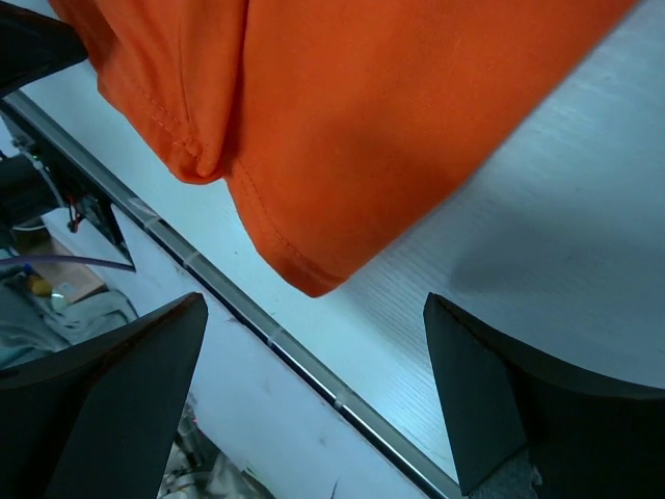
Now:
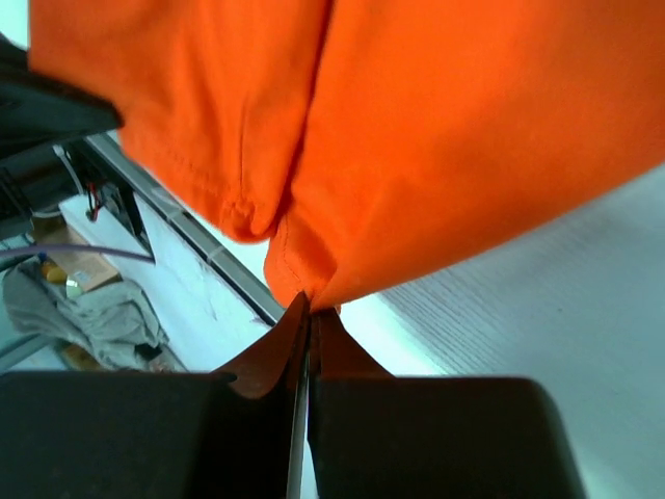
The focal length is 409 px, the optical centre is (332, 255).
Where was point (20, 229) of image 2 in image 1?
[3, 242]
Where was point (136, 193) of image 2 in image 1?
[114, 204]
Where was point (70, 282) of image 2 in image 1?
[55, 294]
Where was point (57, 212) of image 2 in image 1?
[41, 226]
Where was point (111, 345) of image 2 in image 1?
hidden
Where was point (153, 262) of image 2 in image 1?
[134, 270]
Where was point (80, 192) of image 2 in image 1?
[61, 205]
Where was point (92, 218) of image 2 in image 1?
[74, 230]
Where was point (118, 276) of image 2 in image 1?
[104, 286]
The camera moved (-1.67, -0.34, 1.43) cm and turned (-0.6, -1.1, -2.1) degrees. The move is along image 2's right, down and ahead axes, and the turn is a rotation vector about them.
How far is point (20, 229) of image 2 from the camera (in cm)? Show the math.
Same point in image 1: (3, 242)
Lens distortion: small
With the camera's turn undone = (3, 242) rotated by (0.6, 1.1, 2.1) degrees = (16, 226)
Shift in x = 16 - 20 = -4 px, too small to triangulate
Estimated depth ~ 37.0 cm
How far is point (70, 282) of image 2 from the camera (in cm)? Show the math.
Same point in image 1: (55, 294)
Lens distortion: small
With the camera's turn undone = (55, 294) rotated by (0.6, 1.1, 2.1) degrees = (65, 279)
Shift in x = 65 - 70 = -5 px, too small to triangulate
Estimated depth ~ 65.6 cm
